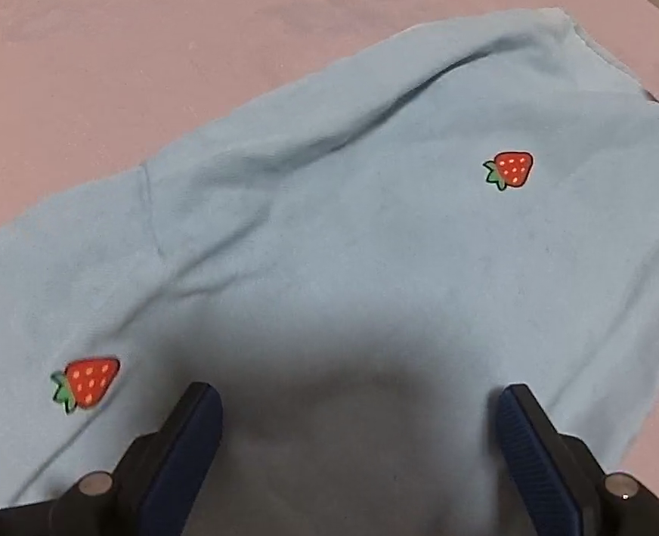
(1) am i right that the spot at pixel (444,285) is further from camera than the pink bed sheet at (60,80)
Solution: No.
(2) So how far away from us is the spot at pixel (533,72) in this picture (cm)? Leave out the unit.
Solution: 18.2
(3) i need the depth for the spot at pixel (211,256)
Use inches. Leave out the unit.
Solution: 5.0
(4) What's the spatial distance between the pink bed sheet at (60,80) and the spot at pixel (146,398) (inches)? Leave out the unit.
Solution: 5.5
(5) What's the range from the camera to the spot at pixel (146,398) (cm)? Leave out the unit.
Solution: 10.9
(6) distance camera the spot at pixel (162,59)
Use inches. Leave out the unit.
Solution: 6.7
